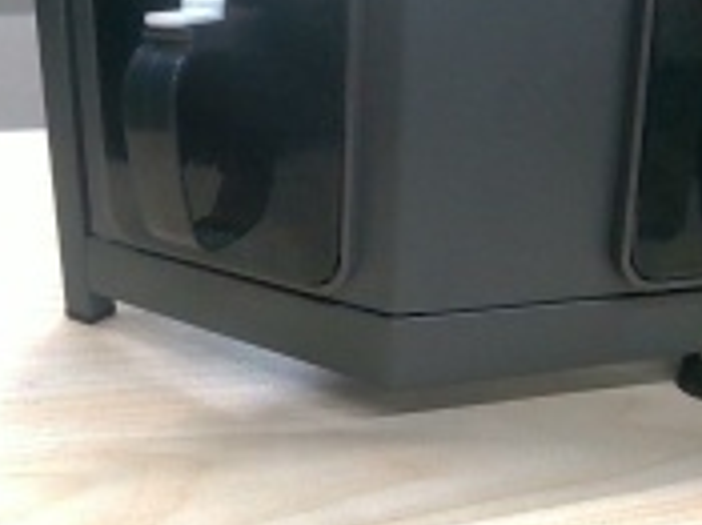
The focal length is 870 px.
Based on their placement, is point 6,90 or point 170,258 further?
point 6,90

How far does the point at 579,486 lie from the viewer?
21.1cm

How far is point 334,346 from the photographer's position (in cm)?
22.5

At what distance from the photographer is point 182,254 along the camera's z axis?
0.245 metres

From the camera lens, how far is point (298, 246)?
220 millimetres

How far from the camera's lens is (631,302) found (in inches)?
9.25

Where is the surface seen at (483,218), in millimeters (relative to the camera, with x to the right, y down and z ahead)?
(31, -11, 212)

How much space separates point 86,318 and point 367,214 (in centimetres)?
11.6

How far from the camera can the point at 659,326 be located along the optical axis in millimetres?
240

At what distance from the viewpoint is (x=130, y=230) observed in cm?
25.3

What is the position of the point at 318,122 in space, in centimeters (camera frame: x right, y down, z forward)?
(-0.8, -3.3, 20.5)

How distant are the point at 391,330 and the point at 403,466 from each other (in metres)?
0.032

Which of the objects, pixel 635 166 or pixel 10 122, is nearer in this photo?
pixel 635 166

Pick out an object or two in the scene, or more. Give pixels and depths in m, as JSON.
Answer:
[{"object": "dark grey six-sided stand", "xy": [543, 102], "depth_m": 0.207}]

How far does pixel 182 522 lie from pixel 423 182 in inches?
3.63

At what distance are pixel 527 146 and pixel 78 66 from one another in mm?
126

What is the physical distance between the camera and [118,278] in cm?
26.3

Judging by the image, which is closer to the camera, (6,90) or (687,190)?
(687,190)
